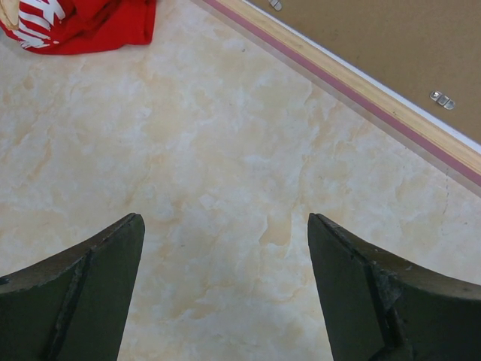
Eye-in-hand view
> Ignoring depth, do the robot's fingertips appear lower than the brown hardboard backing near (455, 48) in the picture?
yes
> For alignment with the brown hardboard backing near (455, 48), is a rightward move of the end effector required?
yes
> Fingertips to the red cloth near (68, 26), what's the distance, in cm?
about 35.8 cm
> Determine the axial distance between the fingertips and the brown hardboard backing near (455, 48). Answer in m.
about 0.217 m
